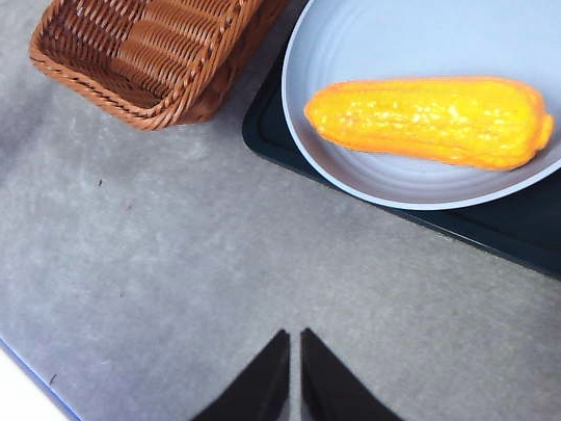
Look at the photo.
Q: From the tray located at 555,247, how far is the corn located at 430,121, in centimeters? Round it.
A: Roughly 9 centimeters.
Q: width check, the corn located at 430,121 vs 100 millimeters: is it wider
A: Nope
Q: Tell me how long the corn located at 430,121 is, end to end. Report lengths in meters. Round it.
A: Estimated 0.13 meters.
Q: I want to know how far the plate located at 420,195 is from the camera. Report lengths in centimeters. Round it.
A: It's about 26 centimeters away.
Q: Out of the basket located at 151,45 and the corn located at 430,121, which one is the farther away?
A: I think the basket.
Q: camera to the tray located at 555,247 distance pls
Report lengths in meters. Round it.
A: Approximately 0.24 meters.
